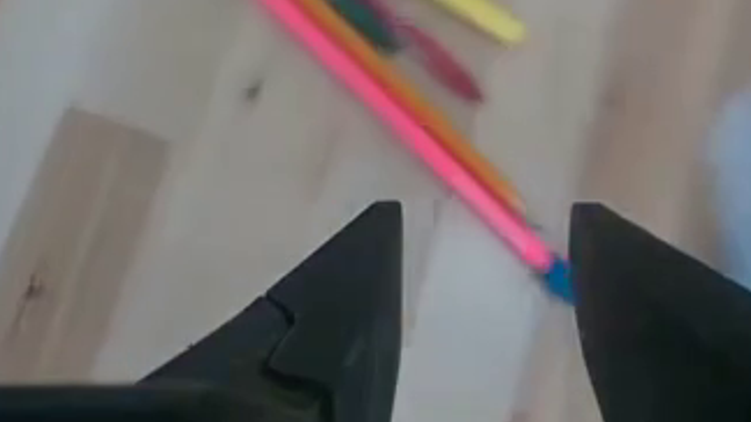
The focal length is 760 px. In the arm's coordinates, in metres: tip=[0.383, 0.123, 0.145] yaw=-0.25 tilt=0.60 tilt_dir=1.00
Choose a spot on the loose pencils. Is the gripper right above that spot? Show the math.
Loose pencils: at (346, 28)
Spot straight below the gripper: (353, 248)
Gap right in the image ≈ -0.004 m
Gap up in the image ≈ 0.077 m
Image right, in the arm's axes = (cos(yaw), sin(yaw)) = (cos(-0.25), sin(-0.25)) = (0.969, -0.247)
Image up, in the arm's axes = (-sin(yaw), cos(yaw)) = (0.247, 0.969)
Move = gap right × image right + gap up × image up = -0.004 × (0.969, -0.247) + 0.077 × (0.247, 0.969) = (0.015, 0.076) m
Goal = tip + move = (0.383, 0.123) + (0.015, 0.076) = (0.398, 0.199) m
Length of the move = √(0.015² + 0.076²) = 0.077 m
Lined up (within 0.02 m)? 0.077 ≥ 0.02, so no
